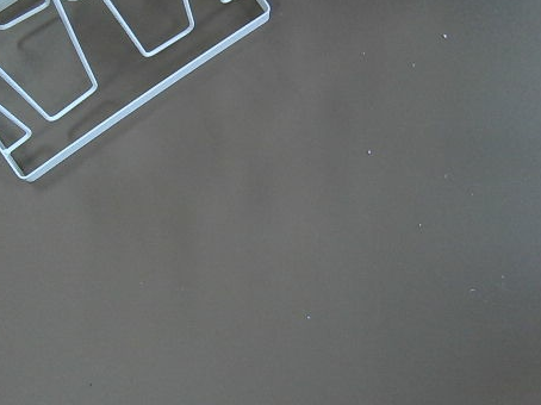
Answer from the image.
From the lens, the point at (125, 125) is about 0.415 m away.
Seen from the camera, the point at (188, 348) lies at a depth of 0.398 m.
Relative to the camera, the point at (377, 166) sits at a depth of 0.423 m.
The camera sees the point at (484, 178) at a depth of 0.427 m.
